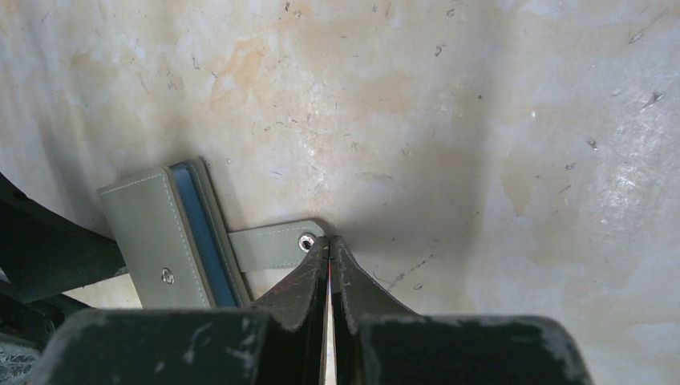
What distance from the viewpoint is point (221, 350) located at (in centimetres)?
3.1

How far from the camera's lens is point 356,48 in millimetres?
125

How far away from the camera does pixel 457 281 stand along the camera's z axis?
133mm

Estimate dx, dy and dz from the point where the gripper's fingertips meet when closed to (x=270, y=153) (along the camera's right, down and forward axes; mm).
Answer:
(-27, -39, 4)

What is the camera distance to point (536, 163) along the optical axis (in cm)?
11.0

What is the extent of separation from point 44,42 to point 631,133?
0.933 feet

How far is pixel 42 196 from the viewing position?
0.25 meters

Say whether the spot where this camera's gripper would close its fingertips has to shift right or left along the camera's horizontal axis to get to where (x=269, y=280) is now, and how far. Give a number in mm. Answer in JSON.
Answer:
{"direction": "left", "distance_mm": 32}

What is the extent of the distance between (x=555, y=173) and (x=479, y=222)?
2.9 centimetres

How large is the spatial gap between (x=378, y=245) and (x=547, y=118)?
0.07m

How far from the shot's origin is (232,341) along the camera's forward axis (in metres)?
0.03

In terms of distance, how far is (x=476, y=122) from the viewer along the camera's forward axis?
0.12 metres

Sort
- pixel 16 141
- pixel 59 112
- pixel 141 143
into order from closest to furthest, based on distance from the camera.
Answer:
1. pixel 141 143
2. pixel 59 112
3. pixel 16 141

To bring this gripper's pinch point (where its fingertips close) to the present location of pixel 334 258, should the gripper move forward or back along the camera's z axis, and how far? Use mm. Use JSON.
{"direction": "back", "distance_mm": 31}

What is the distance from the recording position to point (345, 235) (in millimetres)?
149

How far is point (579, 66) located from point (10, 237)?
280 mm

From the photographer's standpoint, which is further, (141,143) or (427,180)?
(141,143)

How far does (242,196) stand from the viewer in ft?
0.55

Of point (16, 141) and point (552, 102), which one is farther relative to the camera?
point (16, 141)

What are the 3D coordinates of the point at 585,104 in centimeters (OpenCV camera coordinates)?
(7.2, -2.6, 10.1)

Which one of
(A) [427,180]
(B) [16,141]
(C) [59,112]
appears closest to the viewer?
(A) [427,180]

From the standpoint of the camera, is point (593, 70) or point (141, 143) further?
point (141, 143)

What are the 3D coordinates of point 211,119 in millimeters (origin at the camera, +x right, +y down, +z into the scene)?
(-61, -35, 163)

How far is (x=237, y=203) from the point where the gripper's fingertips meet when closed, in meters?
0.05

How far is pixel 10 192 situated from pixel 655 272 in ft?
1.00

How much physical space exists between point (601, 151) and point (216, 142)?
151mm

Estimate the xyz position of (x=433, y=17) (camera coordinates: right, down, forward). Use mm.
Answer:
(30, -57, 111)
